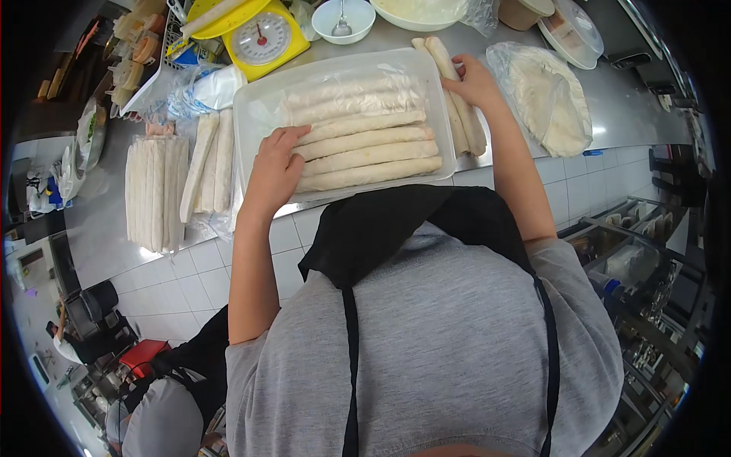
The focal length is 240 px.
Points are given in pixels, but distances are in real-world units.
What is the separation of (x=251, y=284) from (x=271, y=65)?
36.9cm

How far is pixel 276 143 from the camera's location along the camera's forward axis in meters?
0.260

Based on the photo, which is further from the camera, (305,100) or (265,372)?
(305,100)

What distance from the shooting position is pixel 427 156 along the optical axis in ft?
0.999

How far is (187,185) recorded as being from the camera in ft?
1.108

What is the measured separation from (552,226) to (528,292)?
0.174 meters

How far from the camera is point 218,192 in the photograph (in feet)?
1.191

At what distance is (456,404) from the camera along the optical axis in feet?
0.349

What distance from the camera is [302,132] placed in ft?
0.945

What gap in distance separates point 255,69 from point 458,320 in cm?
47.1

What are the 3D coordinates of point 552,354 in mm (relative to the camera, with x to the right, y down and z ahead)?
(126, 82, 102)

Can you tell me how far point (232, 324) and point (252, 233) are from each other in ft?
0.441

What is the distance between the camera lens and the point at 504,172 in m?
0.264

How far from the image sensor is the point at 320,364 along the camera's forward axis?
137 mm

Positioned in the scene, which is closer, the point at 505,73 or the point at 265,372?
the point at 265,372

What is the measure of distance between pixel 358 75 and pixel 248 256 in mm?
288

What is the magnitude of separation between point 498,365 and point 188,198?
49.6cm

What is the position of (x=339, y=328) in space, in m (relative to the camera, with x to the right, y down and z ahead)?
(-0.017, 0.065, 0.149)

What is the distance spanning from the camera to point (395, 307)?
15.2cm

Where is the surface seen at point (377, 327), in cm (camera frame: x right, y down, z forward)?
(0.9, 6.3, 14.6)
